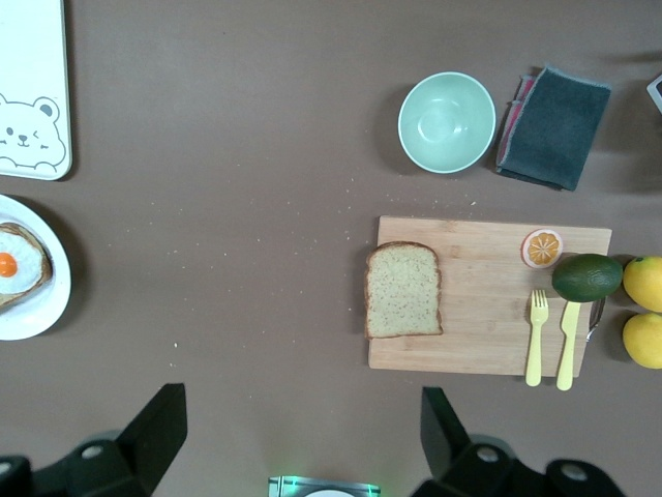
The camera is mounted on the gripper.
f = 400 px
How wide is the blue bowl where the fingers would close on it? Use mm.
~118 millimetres
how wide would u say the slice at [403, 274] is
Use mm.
~105 millimetres
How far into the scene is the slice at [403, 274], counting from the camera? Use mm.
~563 millimetres
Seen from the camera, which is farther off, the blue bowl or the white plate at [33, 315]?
the white plate
